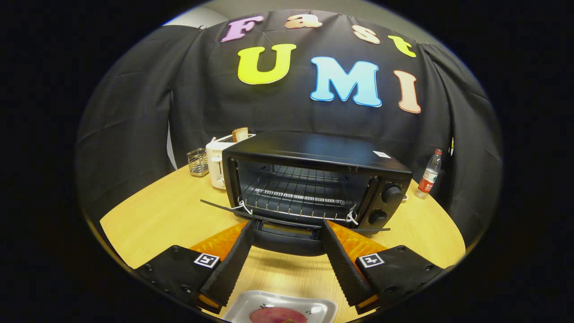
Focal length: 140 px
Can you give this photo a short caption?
Gripper facing an open toaster oven
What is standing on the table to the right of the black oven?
A plastic bottle with a red label is standing to the right of the oven.
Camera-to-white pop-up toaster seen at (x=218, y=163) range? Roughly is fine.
approximately 372 mm
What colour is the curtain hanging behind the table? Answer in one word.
Black
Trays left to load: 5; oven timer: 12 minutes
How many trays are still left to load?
5 trays
